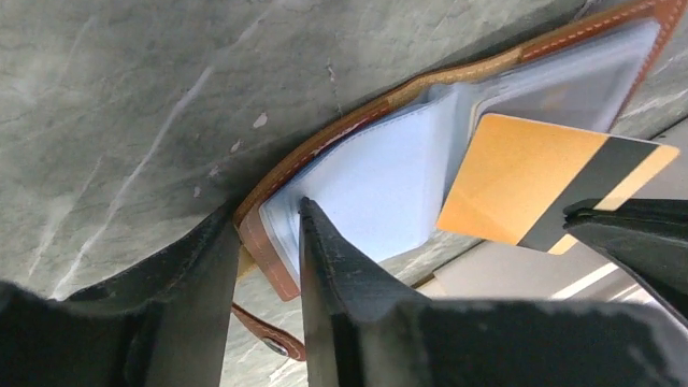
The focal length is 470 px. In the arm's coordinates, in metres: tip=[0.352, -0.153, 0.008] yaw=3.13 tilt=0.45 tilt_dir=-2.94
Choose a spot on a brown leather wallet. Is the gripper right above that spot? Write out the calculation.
Brown leather wallet: at (660, 4)
Going straight down, the gripper lands at: (265, 206)
Gap right in the picture ≈ 0.127 m
Gap up in the picture ≈ 0.050 m
Picture right, in the arm's axes = (cos(yaw), sin(yaw)) = (cos(3.13), sin(3.13)) = (-1.000, 0.012)
Picture up, in the arm's axes = (-sin(yaw), cos(yaw)) = (-0.012, -1.000)
Move = gap right · picture right + gap up · picture up = 0.127 · (-1.000, 0.012) + 0.050 · (-0.012, -1.000) = (-0.128, -0.048) m
Target = tip + move = (0.352, -0.153) + (-0.128, -0.048) = (0.224, -0.201) m
Length of the move = √((-0.128)² + (-0.048)²) = 0.137 m
Lined up (within 0.02 m)? 0.137 ≥ 0.02, so no
